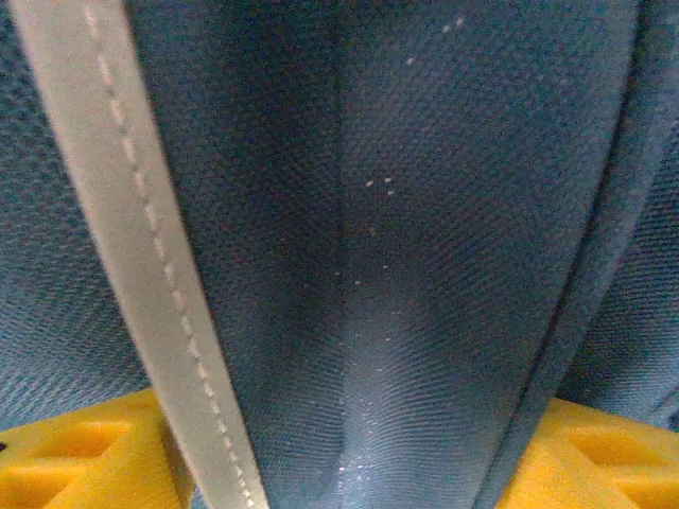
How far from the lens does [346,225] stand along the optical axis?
2.39 inches

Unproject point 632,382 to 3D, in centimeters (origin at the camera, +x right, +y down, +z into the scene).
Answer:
(5.7, 2.5, 8.0)

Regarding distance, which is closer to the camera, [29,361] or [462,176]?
[462,176]

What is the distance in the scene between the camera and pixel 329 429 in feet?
0.277

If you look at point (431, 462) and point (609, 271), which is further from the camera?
point (431, 462)

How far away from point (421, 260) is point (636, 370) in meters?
0.052

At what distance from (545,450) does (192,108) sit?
2.85 inches

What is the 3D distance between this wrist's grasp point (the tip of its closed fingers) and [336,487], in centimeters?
2.3

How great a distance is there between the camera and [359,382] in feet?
0.258

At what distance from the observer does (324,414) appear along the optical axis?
8.1 centimetres

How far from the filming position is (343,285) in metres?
0.067

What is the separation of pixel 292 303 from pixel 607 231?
0.142 ft

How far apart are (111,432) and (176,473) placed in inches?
0.67

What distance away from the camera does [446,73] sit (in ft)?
0.154

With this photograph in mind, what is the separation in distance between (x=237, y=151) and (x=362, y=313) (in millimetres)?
34

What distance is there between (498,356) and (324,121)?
0.043m

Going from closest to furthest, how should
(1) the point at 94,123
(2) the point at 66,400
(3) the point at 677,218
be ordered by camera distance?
(1) the point at 94,123 < (3) the point at 677,218 < (2) the point at 66,400

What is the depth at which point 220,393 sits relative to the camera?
0.207ft

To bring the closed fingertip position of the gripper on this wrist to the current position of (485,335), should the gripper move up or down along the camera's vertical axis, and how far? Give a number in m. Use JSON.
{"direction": "up", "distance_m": 0.022}

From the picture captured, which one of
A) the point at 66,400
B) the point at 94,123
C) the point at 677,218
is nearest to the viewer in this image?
the point at 94,123

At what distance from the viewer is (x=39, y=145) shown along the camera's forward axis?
5.3 centimetres

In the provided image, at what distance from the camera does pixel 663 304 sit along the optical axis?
0.226 ft

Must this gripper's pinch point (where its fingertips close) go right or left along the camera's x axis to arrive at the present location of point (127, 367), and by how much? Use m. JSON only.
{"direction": "left", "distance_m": 0.041}

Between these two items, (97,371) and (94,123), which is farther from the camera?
(97,371)

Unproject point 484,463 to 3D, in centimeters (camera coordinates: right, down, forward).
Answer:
(2.7, 3.8, 7.4)

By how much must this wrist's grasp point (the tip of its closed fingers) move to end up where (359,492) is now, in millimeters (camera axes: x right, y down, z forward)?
(4, 24, 6)

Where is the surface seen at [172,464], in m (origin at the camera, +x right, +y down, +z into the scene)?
(-0.031, 0.040, 0.078)
